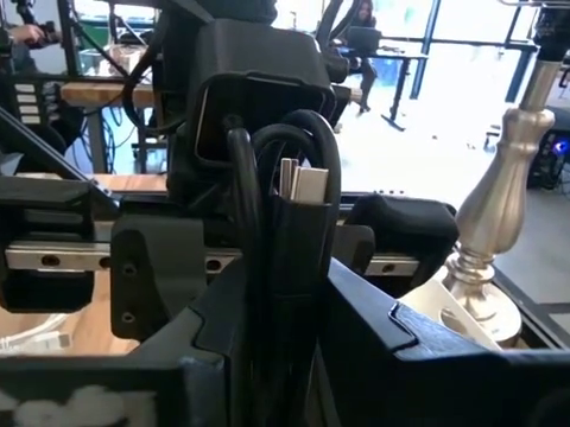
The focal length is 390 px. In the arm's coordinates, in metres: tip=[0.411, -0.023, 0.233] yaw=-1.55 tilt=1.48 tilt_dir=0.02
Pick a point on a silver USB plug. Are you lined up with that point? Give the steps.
Silver USB plug: pixel (302, 184)
Where the gripper would land if lowered vertically: (290, 277)
Gap right in the picture ≈ 0.000 m
Gap up in the picture ≈ -0.013 m, ignoring height (the point only appears above the landing spot because of the viewpoint)
Picture right, in the arm's axes = (cos(yaw), sin(yaw)) = (cos(-1.55), sin(-1.55)) = (0.021, -1.000)
Picture up, in the arm's axes = (-sin(yaw), cos(yaw)) = (1.000, 0.021)
Move = gap right * picture right + gap up * picture up = 0.000 * (0.021, -1.000) + (-0.013) * (1.000, 0.021) = (-0.013, 0.000) m
New position = tip + move = (0.411, -0.023) + (-0.013, 0.000) = (0.398, -0.023) m
Length of the move = sqrt((-0.013)^2 + 0.000^2) = 0.013 m
Lined up (within 0.02 m)? 0.013 < 0.02, so yes
